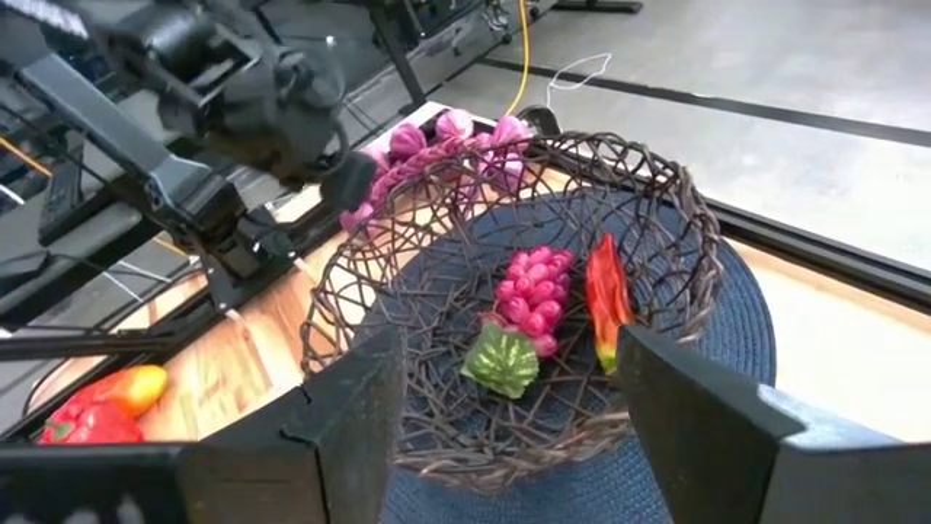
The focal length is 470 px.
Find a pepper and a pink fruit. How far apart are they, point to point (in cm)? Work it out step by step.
Pepper: pixel (605, 277), depth ≈ 38.6 cm
Pink fruit: pixel (544, 342), depth ≈ 35.3 cm
Gap in the image plane ≈ 7.3 cm
Depth gap = 38.6 − 35.3 = 3.3 cm
Straight-line distance = √(gap in the image plane² + depth gap²) = √(7.3² + 3.3²) = 8.0 cm
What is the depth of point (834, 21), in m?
2.08
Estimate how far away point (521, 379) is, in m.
0.35
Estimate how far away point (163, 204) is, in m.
0.53
